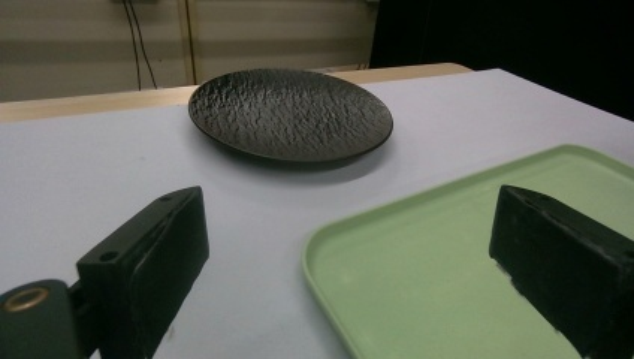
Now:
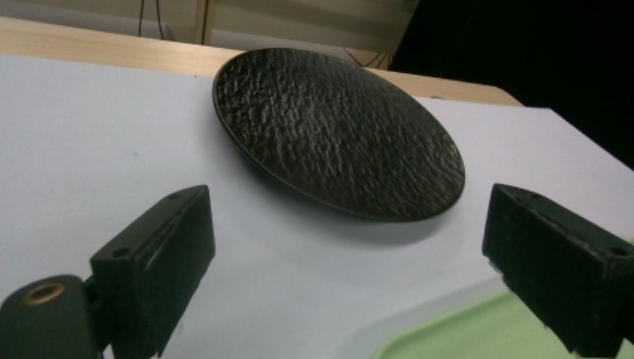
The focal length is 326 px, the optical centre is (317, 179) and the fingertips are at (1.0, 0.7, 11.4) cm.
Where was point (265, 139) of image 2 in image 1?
[230, 131]
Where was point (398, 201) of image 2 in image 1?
[335, 152]
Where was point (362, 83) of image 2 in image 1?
[310, 82]
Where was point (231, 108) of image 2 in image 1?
[203, 116]
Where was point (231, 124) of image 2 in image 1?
[203, 125]
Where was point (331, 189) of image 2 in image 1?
[281, 152]
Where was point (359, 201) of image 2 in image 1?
[303, 156]
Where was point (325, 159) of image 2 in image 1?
[279, 137]
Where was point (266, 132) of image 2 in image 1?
[232, 127]
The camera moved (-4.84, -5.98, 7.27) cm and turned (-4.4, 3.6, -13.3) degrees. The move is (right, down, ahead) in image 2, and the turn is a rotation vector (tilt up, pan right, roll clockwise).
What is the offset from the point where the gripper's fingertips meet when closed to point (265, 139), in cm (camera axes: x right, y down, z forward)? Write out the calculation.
Match in image 1: (230, 131)
Lens distortion: small
Without the rotation = (230, 131) rotated by (4.4, -3.6, 13.3) degrees = (223, 82)
Parallax in y = 82 - 139 = -57 px
Pixels from centre = 82 - 179 = -97 px
Depth = (focal length × move down - pixels from centre × move ahead) / parallax = (326 × (-5.98) - (-97) × 7.27) / (-57) = (-1949.48 - (-705.19)) / (-57) = -1244.29 / (-57) = 21.8 cm
Right of the camera = (x - centre x) × depth / focal length = (265 - 317) × 21.8 / 326 = -3.5 cm
Down from the camera = (y - centre y) × depth / focal length = (139 - 179) × 21.8 / 326 = -2.7 cm
Offset = (right, down, depth) - fingertips = (-3.5, -2.7, 21.8) - (1.0, 0.7, 11.4) = (-4.5, -3.4, 10.4) cm
Is that point where the fingertips would close? no
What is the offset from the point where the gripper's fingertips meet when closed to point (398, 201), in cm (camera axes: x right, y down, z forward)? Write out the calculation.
Match in image 1: (335, 152)
Lens distortion: small
Without the rotation = (335, 152) rotated by (4.4, -3.6, 13.3) degrees = (323, 129)
Parallax in x = 323 - 398 = -75 px
Pixels from centre = 323 - 317 = 6 px
Depth = (focal length × move right - pixels from centre × move ahead) / parallax = (326 × (-4.84) - 6 × 7.27) / (-75) = (-1577.84 - 43.62) / (-75) = -1621.46 / (-75) = 21.6 cm
Right of the camera = (x - centre x) × depth / focal length = (398 - 317) × 21.6 / 326 = 5.4 cm
Down from the camera = (y - centre y) × depth / focal length = (201 - 179) × 21.6 / 326 = 1.5 cm
Offset = (right, down, depth) - fingertips = (5.4, 1.5, 21.6) - (1.0, 0.7, 11.4) = (4.4, 0.8, 10.2) cm
Is that point where the fingertips would close? no
